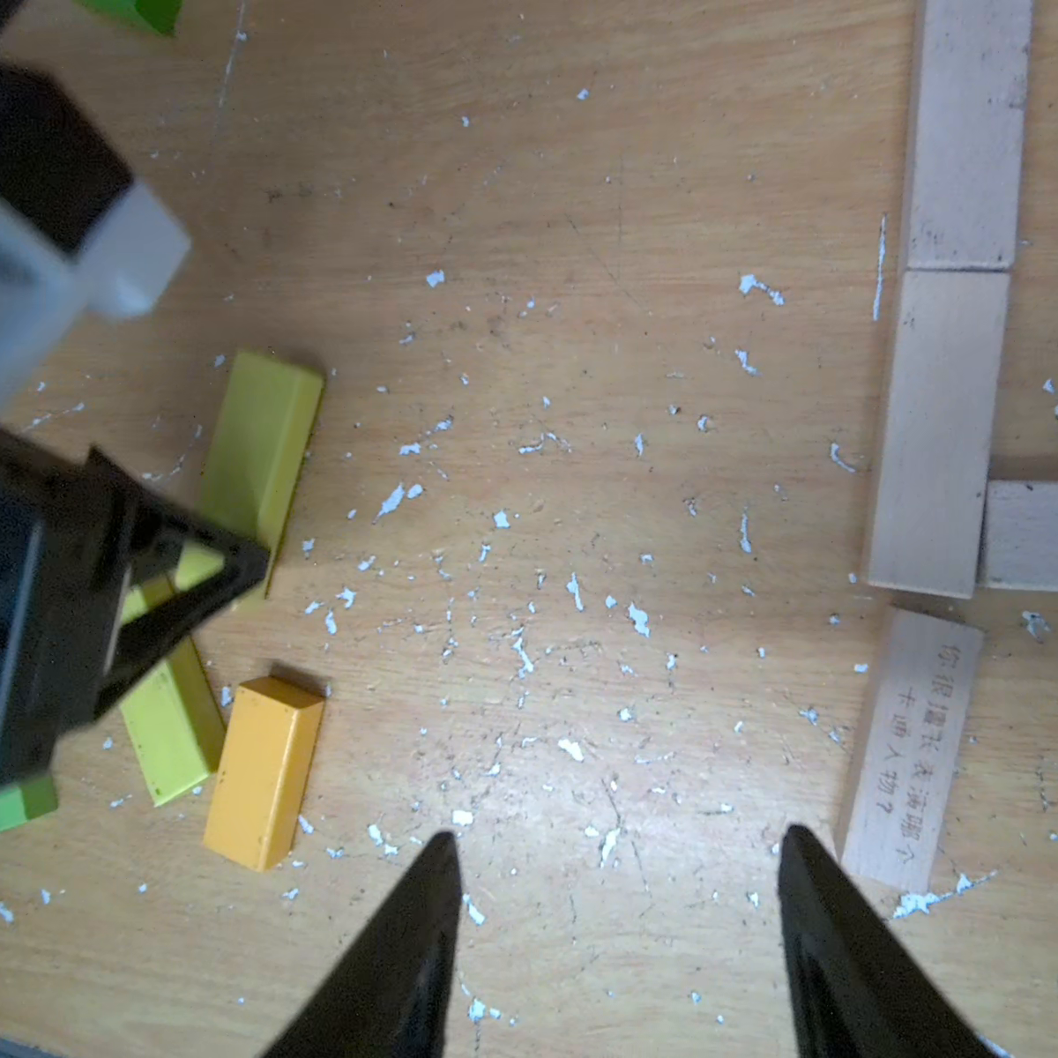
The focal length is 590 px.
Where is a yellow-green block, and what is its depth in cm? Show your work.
Pixel: (270, 406)
Edge pixels: (205, 465), (294, 489)
Size in the image = sqrt((294 - 205)^2 + (489 - 465)^2) = 92 px
Actual size ≈ 3.5 cm
Distance from the camera = focal length * actual size / size in the image = 590 * 3.5 / 92 = 22.4 cm
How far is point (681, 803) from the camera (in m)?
0.20
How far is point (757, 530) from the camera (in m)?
0.20
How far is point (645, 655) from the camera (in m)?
0.20
